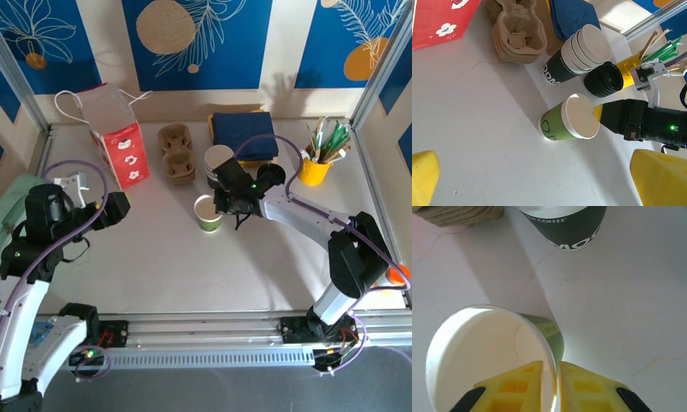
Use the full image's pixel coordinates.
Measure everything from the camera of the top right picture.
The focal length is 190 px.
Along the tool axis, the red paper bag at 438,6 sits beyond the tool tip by 9 in.
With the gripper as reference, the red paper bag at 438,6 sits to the left.
